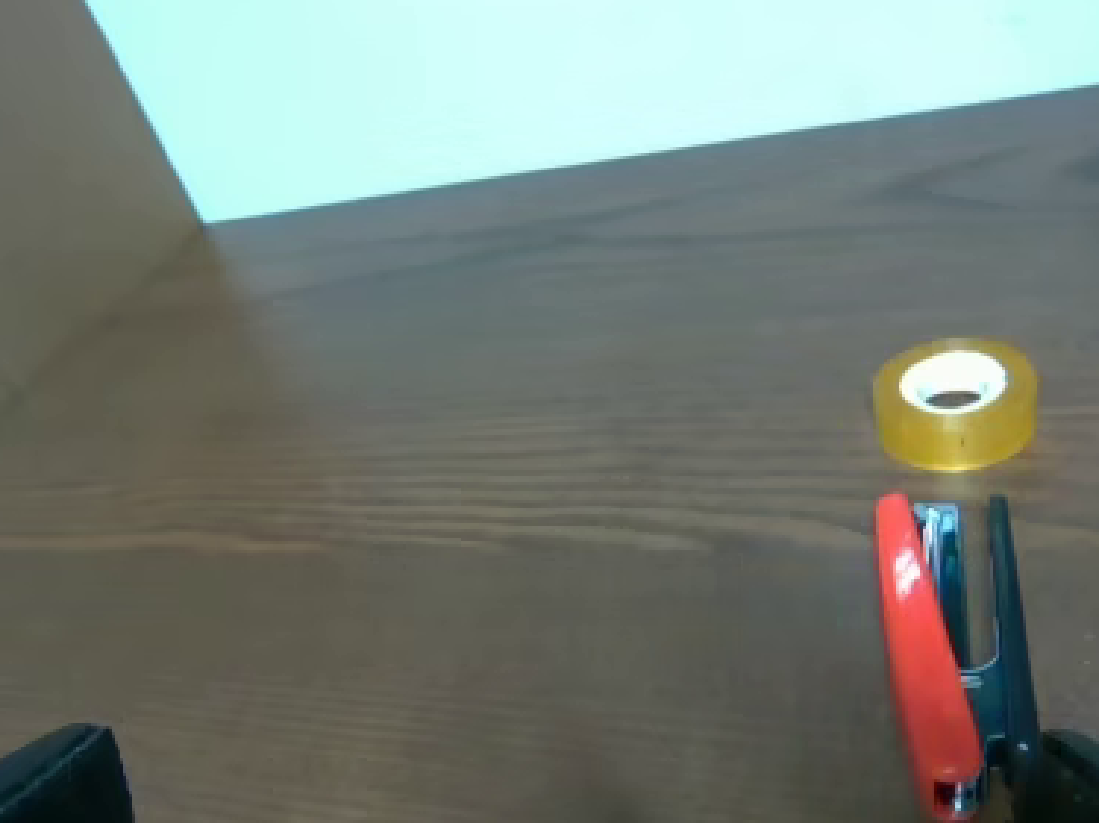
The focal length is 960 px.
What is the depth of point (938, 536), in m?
0.30
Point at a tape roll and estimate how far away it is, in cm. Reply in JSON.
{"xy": [956, 392], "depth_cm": 34.2}
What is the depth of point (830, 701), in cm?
27.4
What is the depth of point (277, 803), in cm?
29.9
